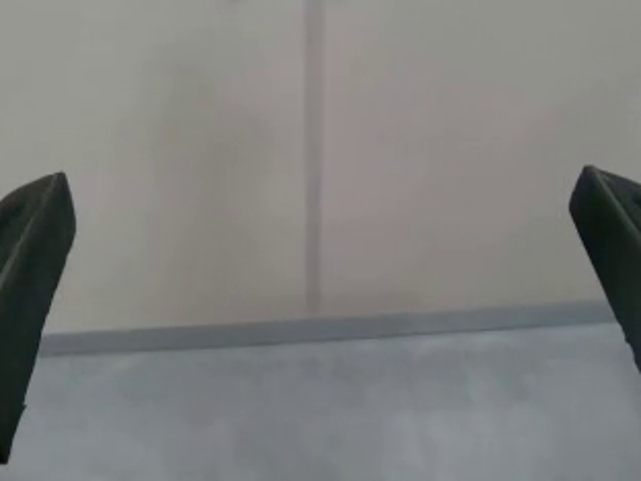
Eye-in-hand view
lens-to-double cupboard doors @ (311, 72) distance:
58.2 cm
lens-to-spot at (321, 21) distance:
55.3 cm
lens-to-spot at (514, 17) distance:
57.0 cm
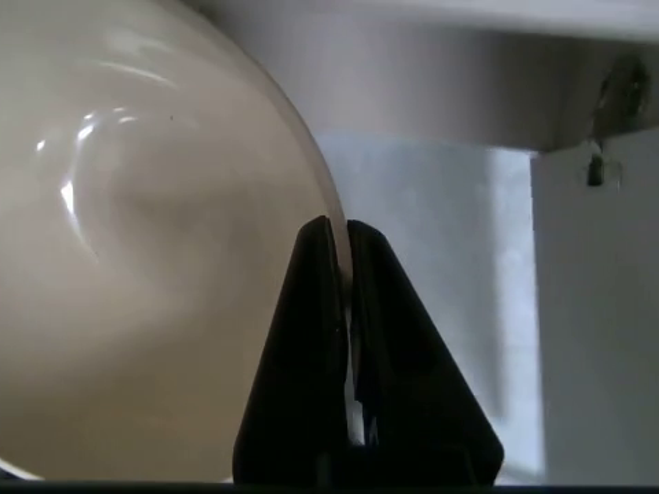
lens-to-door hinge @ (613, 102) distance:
34.1 cm
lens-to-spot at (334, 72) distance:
44.9 cm
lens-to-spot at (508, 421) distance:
63.9 cm
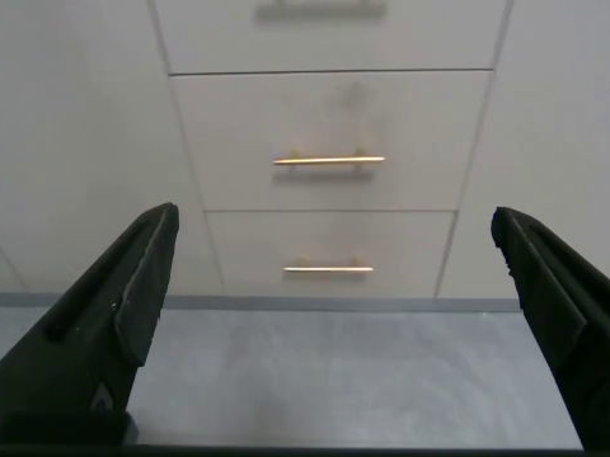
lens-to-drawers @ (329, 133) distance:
58.7 cm
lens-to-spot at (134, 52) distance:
52.0 cm
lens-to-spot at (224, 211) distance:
70.1 cm
